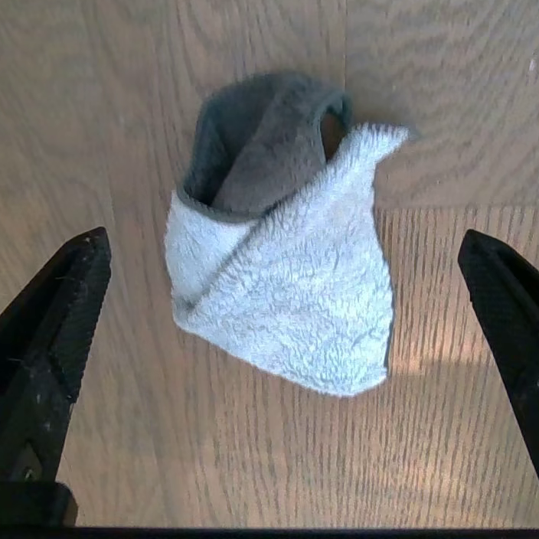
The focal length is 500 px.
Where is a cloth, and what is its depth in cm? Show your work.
Location: (279, 276)
Edge pixels: (270, 372), (297, 74)
Size in the image = sqrt((297 - 270)^2 + (372 - 74)^2) = 299 px
Physical size ≈ 14.4 cm
Distance = focal length * physical size / size in the image = 500 * 14.4 / 299 = 24.1 cm
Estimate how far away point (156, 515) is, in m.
0.372
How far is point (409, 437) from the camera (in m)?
0.318
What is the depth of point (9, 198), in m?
0.278
